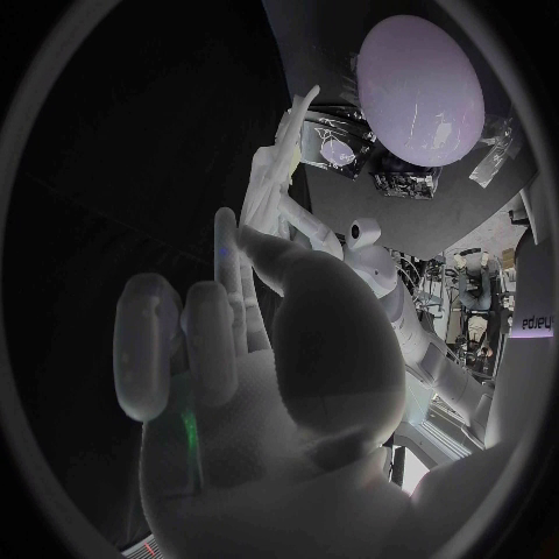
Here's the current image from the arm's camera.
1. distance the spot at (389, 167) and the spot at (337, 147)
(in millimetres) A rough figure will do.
~133 millimeters
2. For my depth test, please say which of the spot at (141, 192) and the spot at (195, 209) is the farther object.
the spot at (195, 209)
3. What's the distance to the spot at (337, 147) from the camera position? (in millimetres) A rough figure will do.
~320 millimeters
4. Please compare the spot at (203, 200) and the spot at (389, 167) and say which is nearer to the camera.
the spot at (389, 167)
